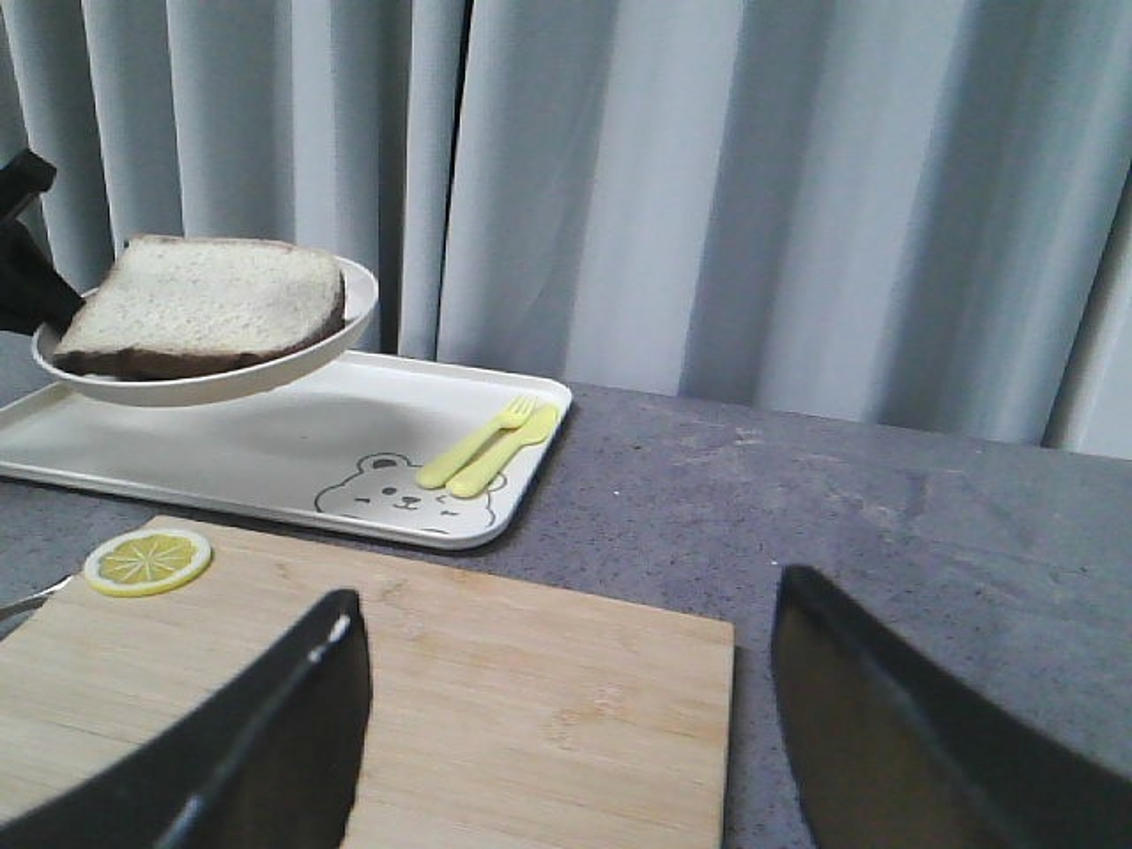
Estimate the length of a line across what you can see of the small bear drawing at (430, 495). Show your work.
True size: about 10.0 cm
Edge pixels: (344, 480), (490, 507)
Apparent size = sqrt((490 - 344)^2 + (507 - 480)^2) = 148 px
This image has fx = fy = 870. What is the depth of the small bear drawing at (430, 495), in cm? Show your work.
Depth = focal length * true size / apparent size = 870 * 10.0 / 148 = 58.8 cm
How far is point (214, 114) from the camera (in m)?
0.771
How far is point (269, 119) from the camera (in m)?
0.794
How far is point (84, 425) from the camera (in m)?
0.617
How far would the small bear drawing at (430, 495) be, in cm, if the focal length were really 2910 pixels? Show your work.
Depth = focal length * true size / apparent size = 2910 * 10.0 / 148 = 196.6 cm
